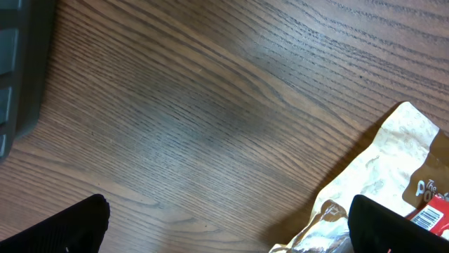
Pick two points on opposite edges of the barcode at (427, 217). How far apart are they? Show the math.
Real size ~ 1.6 cm
Edge pixels: (420, 210), (434, 224)
Size in pixels = sqrt((434 - 420)**2 + (224 - 210)**2) = 20 px
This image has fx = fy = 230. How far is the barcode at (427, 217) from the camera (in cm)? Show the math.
Distance = focal length * real size / size in pixels = 230 * 1.6 / 20 = 18.4 cm
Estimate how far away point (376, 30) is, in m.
0.162
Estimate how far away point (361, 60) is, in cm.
17.0
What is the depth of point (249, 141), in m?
0.200
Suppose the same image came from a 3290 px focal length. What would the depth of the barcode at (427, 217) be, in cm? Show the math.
Distance = focal length * real size / size in pixels = 3290 * 1.6 / 20 = 263.2 cm
